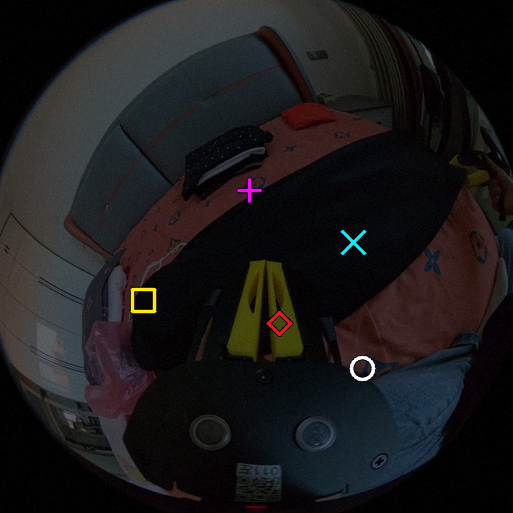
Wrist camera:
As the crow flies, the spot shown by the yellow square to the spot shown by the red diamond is 36.6 cm.
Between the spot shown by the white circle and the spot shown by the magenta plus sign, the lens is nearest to the spot shown by the white circle.
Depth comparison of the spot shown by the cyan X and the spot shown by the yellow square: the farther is the spot shown by the yellow square.
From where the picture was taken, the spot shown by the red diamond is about 7.4 cm away.
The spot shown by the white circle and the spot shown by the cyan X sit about 17.1 cm from each other.
